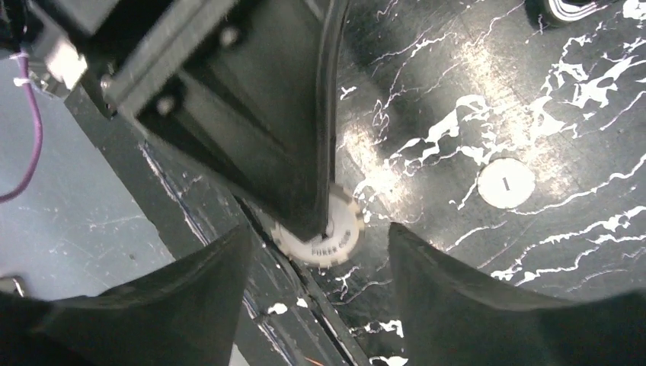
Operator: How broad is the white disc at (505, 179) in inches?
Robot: 1.5
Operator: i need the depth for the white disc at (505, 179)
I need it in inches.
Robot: 10.0
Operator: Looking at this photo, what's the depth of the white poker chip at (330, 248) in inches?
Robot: 5.6
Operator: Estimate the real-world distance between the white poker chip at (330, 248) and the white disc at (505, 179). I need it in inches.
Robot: 7.1
